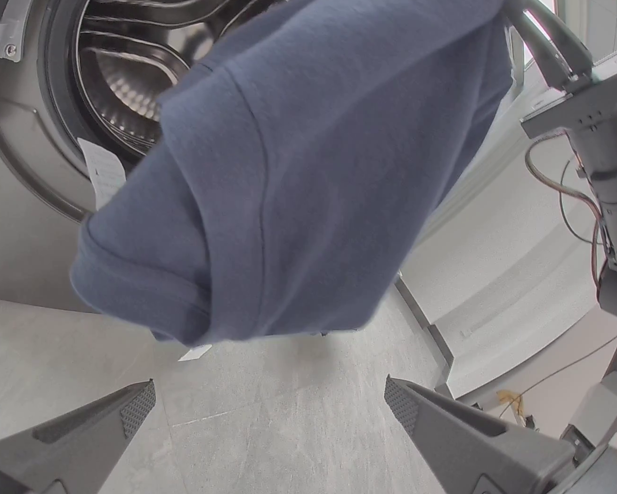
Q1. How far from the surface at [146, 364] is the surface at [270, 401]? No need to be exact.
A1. roughly 31 cm

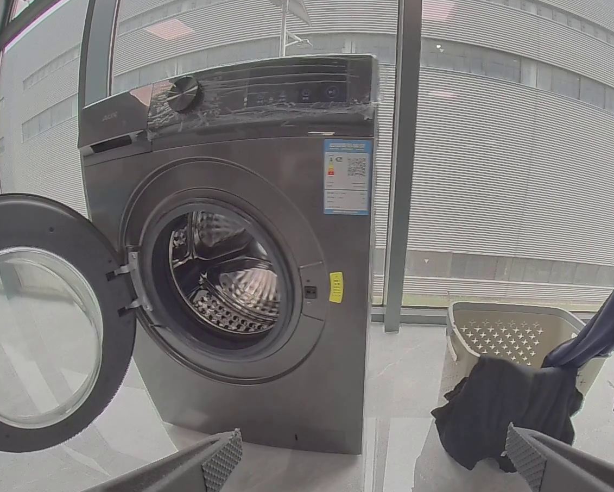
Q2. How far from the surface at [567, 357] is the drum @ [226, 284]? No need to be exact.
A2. roughly 89 cm

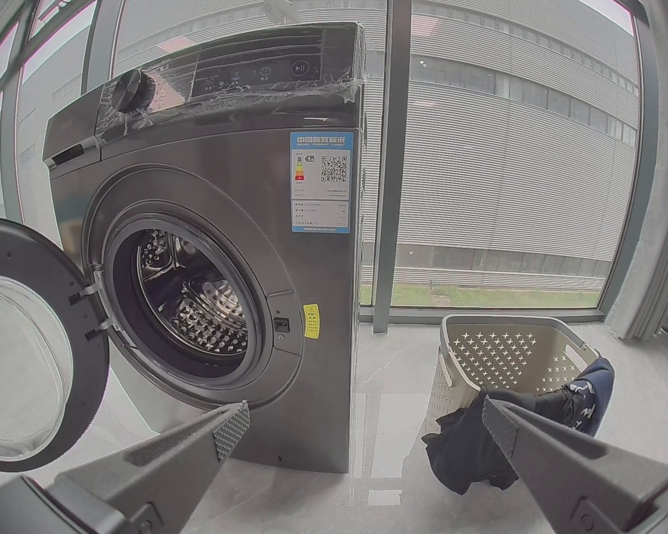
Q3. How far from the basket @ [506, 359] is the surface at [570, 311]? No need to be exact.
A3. roughly 103 cm

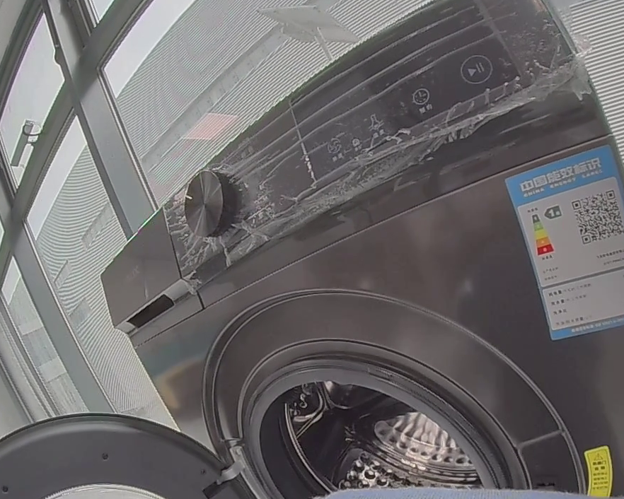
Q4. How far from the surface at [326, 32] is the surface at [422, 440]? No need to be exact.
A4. roughly 111 cm

